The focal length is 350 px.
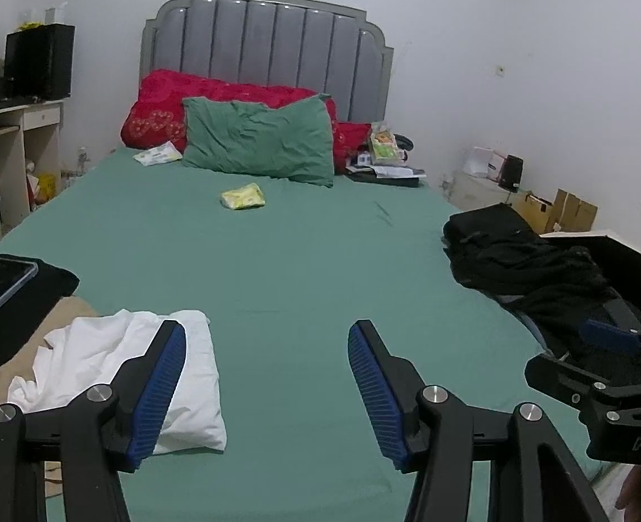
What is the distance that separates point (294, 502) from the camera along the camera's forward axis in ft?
0.933

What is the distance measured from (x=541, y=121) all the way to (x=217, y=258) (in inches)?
113.81

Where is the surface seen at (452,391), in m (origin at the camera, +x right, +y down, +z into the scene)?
(0.200, 0.192, 0.461)

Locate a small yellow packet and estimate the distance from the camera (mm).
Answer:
[243, 197], 955 mm

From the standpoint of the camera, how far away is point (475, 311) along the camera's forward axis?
0.666 m

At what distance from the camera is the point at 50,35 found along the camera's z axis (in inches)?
41.58

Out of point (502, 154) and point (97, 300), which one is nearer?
point (97, 300)

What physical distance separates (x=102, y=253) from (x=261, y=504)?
1.868 feet

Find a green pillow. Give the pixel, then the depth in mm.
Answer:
(260, 141), 1247 mm

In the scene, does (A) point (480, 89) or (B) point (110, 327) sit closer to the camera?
(B) point (110, 327)

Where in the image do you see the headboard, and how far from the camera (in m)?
(266, 49), 1.624 m

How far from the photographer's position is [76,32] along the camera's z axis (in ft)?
4.178

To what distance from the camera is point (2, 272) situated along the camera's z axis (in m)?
0.333

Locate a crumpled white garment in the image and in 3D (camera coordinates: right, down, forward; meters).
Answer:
[193, 392], at (-0.128, 0.140, 0.326)

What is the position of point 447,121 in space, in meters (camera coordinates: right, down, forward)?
(0.920, -0.940, 2.168)

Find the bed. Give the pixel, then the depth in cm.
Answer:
(299, 273), 69.5 cm

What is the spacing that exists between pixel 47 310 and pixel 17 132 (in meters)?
1.515

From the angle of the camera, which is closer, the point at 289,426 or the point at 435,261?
the point at 289,426

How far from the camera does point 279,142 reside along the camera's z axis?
124.4 centimetres

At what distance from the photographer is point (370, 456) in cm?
35.0

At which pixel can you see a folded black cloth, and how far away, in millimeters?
(8,318), 284 millimeters

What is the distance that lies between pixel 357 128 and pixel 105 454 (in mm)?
1581

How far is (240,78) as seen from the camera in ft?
5.497
